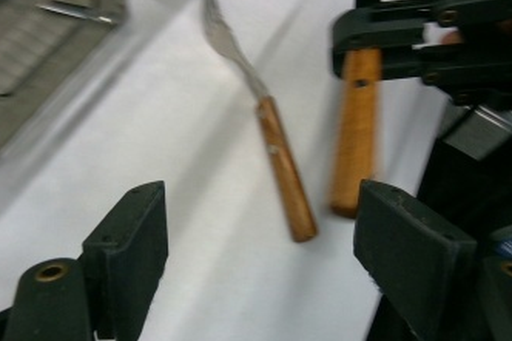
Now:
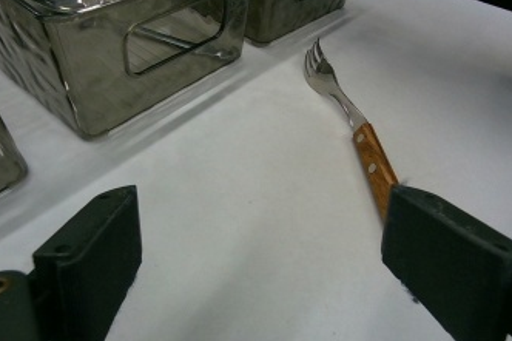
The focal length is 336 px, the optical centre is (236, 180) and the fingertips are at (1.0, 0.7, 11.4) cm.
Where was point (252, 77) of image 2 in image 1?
[146, 44]
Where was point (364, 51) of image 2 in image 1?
out of view
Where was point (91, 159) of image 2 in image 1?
out of view
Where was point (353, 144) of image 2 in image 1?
[257, 118]
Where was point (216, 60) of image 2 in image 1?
[101, 26]
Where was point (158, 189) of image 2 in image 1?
[67, 211]
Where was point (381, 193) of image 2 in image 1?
[282, 175]
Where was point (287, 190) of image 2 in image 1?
[196, 185]
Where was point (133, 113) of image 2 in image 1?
[19, 123]
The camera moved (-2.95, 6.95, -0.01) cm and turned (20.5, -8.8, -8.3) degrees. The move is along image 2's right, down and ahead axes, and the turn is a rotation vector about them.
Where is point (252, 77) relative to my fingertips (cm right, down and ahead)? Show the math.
In image 1: (146, 44)
Lens distortion: small
Without the rotation = (146, 44) rotated by (-20.5, 8.8, 8.3) degrees = (215, 166)
Parallax in y = 166 − 77 = 89 px
Pixels from centre = 166 − 180 = -14 px
Depth = (focal length × move down − pixels from centre × move ahead) ÷ parallax = (336 × 6.95 − (-14) × (-0.01)) ÷ 89 = (2335.2 − 0.14) ÷ 89 = 2335.06 ÷ 89 = 26.2 cm
Right of the camera = (x − centre x) × depth ÷ focal length = (252 − 236) × 26.2 ÷ 336 = 1.2 cm
Down from the camera = (y − centre y) × depth ÷ focal length = (77 − 180) × 26.2 ÷ 336 = -8.0 cm
Offset = (right, down, depth) − fingertips = (1.2, -8.0, 26.2) − (1.0, 0.7, 11.4) = (0.2, -8.7, 14.8) cm
If I closed now, would that point be between the fingertips? no
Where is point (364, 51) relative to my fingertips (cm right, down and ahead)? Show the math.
In image 1: out of view, so can't triangulate
Estimated depth ≈ 31.3 cm
Right of the camera ≈ 12.1 cm
Down from the camera ≈ -12.1 cm
Offset = (right, down, depth) − fingertips = (12.1, -12.1, 31.3) − (1.0, 0.7, 11.4) = (11.1, -12.8, 19.9) cm
If I closed now, would that point be between the fingertips? no
